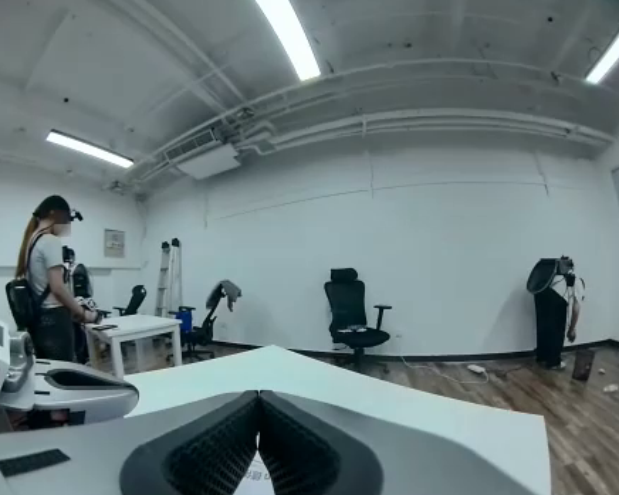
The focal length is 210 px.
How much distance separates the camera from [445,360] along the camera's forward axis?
2.182 m

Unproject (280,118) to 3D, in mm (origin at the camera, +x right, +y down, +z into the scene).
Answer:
(-320, -1716, 2670)

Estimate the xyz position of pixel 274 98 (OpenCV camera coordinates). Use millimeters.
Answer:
(-342, -1821, 2380)

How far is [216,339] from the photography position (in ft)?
9.272

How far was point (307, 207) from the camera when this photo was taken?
9.169ft

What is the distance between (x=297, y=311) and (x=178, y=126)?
3066 millimetres

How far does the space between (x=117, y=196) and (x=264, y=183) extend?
2.776m

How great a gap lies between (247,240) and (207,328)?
1.325m

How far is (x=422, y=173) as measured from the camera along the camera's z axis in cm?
252.5

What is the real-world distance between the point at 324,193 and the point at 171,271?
264.6 cm

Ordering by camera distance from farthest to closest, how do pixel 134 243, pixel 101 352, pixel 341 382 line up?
pixel 134 243 → pixel 101 352 → pixel 341 382

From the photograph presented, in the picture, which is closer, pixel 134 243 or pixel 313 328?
pixel 313 328

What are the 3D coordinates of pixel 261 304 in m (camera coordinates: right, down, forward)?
(-0.630, 0.765, 2.753)

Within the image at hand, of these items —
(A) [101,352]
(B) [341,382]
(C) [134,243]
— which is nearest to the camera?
(B) [341,382]

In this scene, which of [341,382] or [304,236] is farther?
[304,236]

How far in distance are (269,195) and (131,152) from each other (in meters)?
2.329

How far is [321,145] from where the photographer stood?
2.870 m

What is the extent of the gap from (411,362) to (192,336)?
2599mm

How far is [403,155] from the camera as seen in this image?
8.546 feet

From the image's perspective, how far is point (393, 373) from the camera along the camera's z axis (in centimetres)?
197.7

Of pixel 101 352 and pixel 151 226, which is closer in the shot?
pixel 101 352

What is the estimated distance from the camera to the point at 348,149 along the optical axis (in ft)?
9.107

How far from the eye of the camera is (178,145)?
7.677 feet
